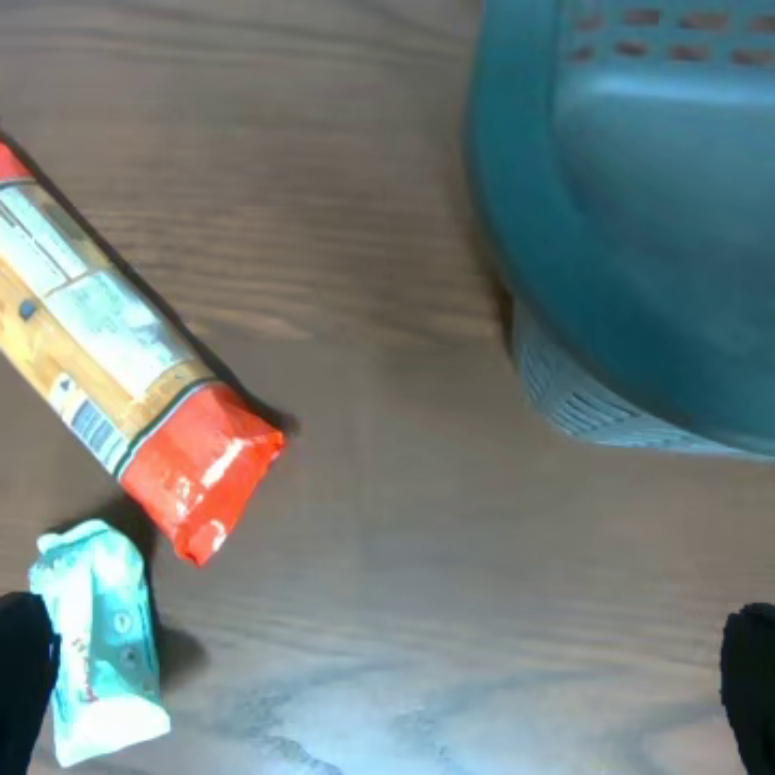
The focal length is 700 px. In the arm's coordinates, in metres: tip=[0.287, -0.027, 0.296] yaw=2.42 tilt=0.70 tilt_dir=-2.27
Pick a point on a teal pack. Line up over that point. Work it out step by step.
Teal pack: at (89, 582)
Going straight down, the gripper lands at: (392, 579)
Offset right in the picture ≈ -0.155 m
Offset up in the picture ≈ -0.003 m
Picture right, in the arm's axes = (cos(yaw), sin(yaw)) = (cos(2.42), sin(2.42)) = (-0.751, 0.661)
Picture up, in the arm's axes = (-sin(yaw), cos(yaw)) = (-0.661, -0.751)
Move = offset right × picture right + offset up × picture up = -0.155 × (-0.751, 0.661) + (-0.003) × (-0.661, -0.751) = (0.118, -0.100) m
Goal = tip + move = (0.287, -0.027) + (0.118, -0.100) = (0.405, -0.127) m
Distance to move = √(0.118² + (-0.100)²) = 0.155 m
Lined up before the move (within 0.02 m)? 0.155 ≥ 0.02, so no
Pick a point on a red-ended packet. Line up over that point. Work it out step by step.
Red-ended packet: at (164, 423)
Going straight down, the gripper lands at: (392, 579)
Offset right in the picture ≈ -0.124 m
Offset up in the picture ≈ 0.080 m
Picture right, in the arm's axes = (cos(yaw), sin(yaw)) = (cos(2.42), sin(2.42)) = (-0.751, 0.661)
Picture up, in the arm's axes = (-sin(yaw), cos(yaw)) = (-0.661, -0.751)
Move = offset right × picture right + offset up × picture up = -0.124 × (-0.751, 0.661) + 0.080 × (-0.661, -0.751) = (0.040, -0.142) m
Goal = tip + move = (0.287, -0.027) + (0.040, -0.142) = (0.327, -0.169) m
Distance to move = √(0.040² + (-0.142)²) = 0.148 m
Lined up before the move (within 0.02 m)? 0.148 ≥ 0.02, so no
